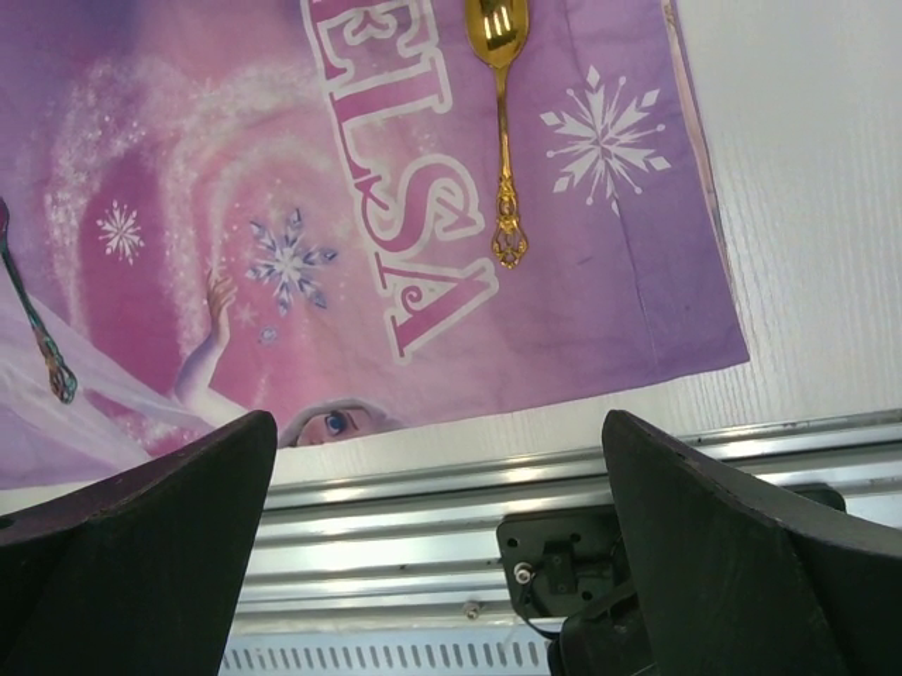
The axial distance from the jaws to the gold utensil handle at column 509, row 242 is 17 cm.
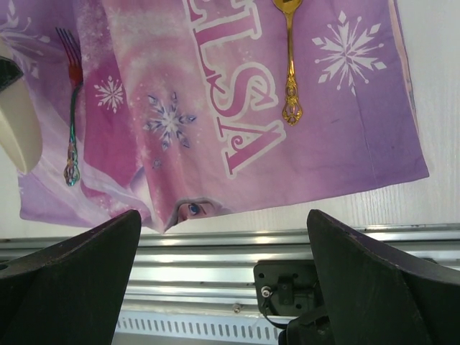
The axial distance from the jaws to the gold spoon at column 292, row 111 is 16 cm.
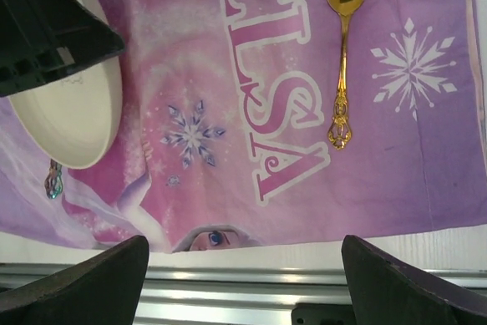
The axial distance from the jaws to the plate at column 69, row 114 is 22 cm.
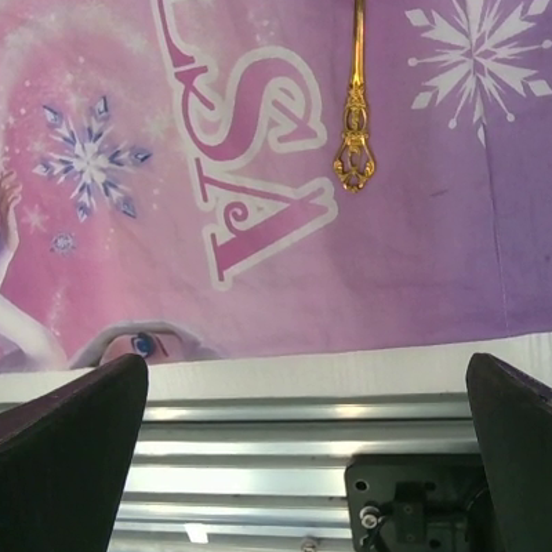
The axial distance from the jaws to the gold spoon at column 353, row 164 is 14 cm.
